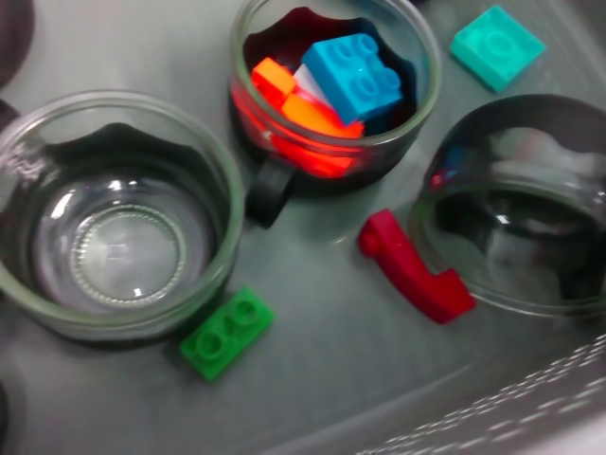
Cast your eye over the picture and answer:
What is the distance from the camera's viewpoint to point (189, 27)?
25.8 centimetres

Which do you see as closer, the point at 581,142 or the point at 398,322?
the point at 581,142

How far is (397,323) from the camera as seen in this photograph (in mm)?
222

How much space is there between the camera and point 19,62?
236 mm

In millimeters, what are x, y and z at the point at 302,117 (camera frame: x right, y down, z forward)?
(2, -45, 225)

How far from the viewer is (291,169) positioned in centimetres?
20.4

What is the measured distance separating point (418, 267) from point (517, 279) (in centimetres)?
4.0

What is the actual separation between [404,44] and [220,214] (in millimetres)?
101

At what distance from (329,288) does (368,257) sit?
0.070 ft

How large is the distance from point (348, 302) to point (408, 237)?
35 mm

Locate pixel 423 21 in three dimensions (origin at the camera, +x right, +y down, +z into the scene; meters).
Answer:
(0.048, -0.080, 0.221)

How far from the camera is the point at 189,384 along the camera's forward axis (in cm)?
20.1

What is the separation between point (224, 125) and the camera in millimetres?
242

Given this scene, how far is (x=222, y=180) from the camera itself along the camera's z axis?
0.189 meters

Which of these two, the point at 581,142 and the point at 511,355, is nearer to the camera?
the point at 581,142

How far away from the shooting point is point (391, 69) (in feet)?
0.750

